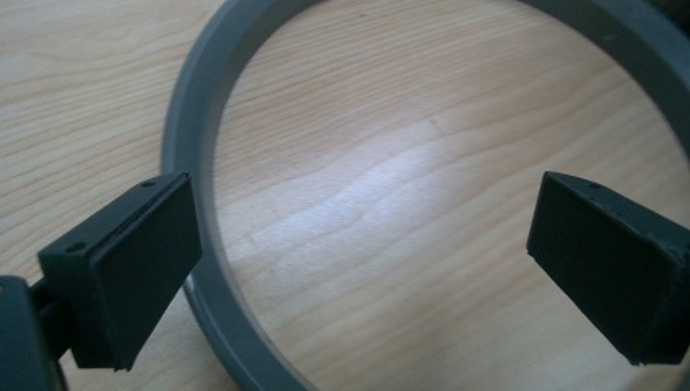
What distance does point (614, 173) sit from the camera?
0.549 ft

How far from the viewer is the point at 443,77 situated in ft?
0.576

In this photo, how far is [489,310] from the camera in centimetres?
13.9

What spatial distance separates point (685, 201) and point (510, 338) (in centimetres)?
11.5

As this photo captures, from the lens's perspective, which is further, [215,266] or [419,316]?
[419,316]

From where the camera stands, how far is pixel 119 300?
61 mm

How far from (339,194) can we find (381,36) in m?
0.090

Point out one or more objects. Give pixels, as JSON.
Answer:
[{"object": "ring", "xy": [192, 129]}]

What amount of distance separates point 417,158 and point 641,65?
0.448ft

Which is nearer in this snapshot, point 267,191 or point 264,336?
point 264,336

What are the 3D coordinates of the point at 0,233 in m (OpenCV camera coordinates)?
(-0.126, 0.014, 0.129)

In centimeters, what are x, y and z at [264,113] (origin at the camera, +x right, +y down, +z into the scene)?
(-3.6, -3.7, 15.7)

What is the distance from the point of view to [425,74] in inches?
6.90

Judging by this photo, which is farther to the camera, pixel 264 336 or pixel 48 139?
pixel 48 139

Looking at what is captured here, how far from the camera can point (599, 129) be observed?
0.175 metres

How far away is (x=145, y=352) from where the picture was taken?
4.76 inches

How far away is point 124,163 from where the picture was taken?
143 mm

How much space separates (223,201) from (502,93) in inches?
5.60
